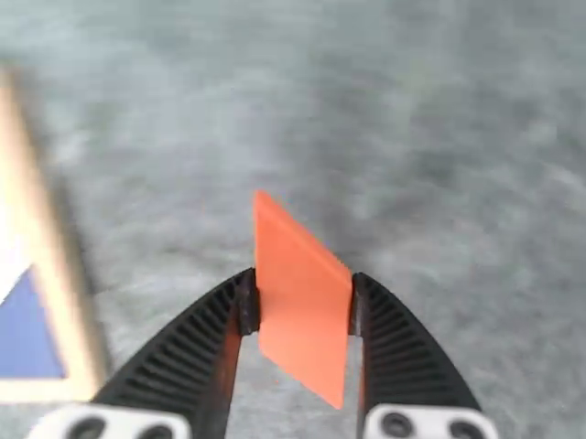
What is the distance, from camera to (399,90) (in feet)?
0.41

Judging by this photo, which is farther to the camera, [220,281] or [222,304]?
[220,281]

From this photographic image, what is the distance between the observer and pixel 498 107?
4.95 inches

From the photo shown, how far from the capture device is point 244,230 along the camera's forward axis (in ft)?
0.47

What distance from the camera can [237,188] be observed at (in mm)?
139

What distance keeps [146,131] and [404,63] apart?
0.08 metres

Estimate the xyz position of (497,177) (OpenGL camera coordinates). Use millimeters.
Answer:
(62, 13, -132)

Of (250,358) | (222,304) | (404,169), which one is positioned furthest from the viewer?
(250,358)

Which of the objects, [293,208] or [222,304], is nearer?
[222,304]

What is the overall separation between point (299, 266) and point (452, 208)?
56mm

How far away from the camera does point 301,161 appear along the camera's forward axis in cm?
13.5

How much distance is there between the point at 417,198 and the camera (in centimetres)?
13.6

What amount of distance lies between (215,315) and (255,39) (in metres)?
0.08

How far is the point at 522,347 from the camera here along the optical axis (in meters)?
0.15

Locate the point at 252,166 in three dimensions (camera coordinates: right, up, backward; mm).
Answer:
(-17, 18, -136)

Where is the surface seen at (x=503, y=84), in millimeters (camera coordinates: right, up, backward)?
(60, 40, -124)

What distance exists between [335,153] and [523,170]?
0.06 meters

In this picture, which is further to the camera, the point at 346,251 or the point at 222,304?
the point at 346,251

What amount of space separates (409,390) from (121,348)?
119mm

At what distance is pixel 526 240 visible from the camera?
5.48 inches

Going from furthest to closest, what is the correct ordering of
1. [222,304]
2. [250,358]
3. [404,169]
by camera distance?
[250,358] → [404,169] → [222,304]

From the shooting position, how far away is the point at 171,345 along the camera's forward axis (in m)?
0.09

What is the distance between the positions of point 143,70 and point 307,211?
0.222 ft
